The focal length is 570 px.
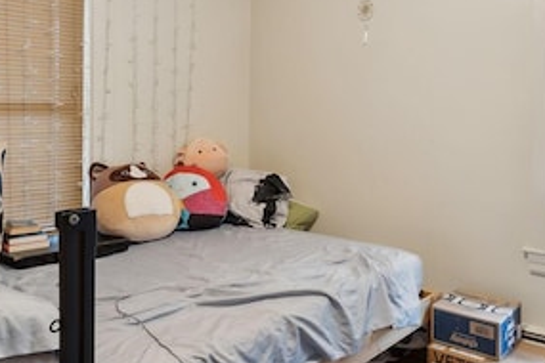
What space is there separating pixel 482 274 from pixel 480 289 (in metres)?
0.08

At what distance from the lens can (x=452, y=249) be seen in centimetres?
292

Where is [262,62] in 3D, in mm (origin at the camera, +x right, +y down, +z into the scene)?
(-53, -807, 3793)

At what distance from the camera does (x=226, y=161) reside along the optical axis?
3.56 metres

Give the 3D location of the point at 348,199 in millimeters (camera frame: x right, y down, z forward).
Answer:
(463, 99, 3375)

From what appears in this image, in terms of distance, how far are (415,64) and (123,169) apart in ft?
5.33

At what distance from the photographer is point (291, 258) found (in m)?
2.59

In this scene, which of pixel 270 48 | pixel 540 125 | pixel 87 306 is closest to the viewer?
pixel 87 306

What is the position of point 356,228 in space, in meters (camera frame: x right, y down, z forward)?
(0.50, 0.27, 3.36)

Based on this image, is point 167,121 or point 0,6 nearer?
point 0,6

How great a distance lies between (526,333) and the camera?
2.66m

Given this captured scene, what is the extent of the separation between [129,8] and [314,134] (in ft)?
4.21

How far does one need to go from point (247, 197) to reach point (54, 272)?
118cm

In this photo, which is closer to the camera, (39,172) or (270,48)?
(39,172)

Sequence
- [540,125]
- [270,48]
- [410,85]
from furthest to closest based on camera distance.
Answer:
1. [270,48]
2. [410,85]
3. [540,125]

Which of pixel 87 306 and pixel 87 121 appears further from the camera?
pixel 87 121

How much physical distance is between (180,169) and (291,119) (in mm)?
785

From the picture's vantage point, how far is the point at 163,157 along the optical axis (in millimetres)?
3476

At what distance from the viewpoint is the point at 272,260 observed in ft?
8.43

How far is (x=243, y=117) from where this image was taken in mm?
3889

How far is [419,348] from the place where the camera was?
293cm

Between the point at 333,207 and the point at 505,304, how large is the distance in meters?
1.17

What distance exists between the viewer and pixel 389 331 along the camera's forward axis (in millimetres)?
2509
